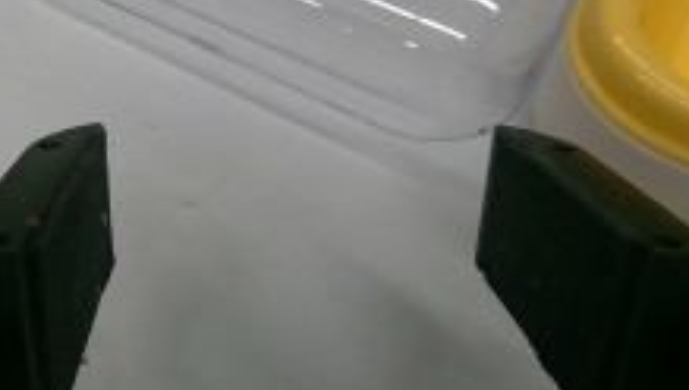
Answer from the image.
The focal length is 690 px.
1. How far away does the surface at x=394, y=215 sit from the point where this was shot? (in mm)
About 132 millimeters.
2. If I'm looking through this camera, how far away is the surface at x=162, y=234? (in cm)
12.5 centimeters or so.
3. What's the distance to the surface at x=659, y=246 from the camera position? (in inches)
It's roughly 2.8 inches from the lens.
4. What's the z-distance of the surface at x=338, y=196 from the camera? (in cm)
Its depth is about 13.3 centimeters.
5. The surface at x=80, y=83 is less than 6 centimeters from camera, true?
no
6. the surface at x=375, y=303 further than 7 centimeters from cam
yes
